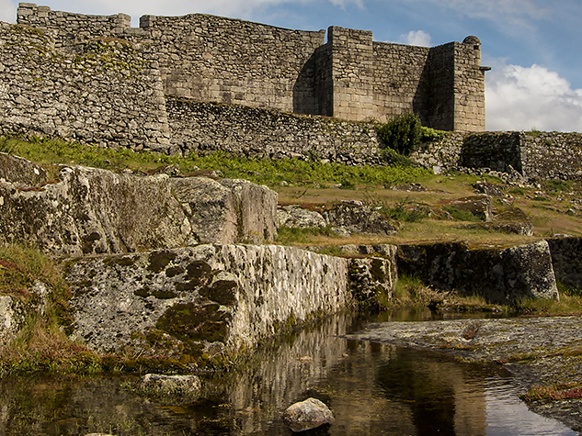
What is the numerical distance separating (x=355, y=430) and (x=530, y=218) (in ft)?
75.8

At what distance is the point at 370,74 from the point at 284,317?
31.0 meters

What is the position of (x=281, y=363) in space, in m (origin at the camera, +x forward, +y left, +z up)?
(10.55, 0.18, -2.17)

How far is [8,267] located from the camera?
1000 centimetres

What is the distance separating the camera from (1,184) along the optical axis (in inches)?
482

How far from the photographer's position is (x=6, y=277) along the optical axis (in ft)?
32.0

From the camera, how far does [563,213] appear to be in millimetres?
30999

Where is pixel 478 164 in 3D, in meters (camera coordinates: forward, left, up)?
(40.39, -10.94, 3.30)

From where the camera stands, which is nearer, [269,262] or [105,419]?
[105,419]

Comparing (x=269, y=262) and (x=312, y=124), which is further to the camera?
(x=312, y=124)

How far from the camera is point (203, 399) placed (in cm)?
831

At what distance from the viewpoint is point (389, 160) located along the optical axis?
3657 cm

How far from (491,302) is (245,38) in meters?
25.8

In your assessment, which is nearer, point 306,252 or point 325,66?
point 306,252

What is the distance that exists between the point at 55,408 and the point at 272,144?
1042 inches

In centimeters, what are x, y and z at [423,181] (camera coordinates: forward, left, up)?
(3435, -657, 197)

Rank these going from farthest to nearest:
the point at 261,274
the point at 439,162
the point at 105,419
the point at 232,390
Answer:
the point at 439,162 → the point at 261,274 → the point at 232,390 → the point at 105,419

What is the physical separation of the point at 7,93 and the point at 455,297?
17.5 metres

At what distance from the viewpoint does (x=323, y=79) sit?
133 feet

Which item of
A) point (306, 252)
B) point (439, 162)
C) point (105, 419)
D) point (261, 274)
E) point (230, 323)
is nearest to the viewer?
point (105, 419)

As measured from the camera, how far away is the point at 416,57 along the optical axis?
43.7 m

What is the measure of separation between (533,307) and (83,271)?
1124 cm

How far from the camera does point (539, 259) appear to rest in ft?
58.1
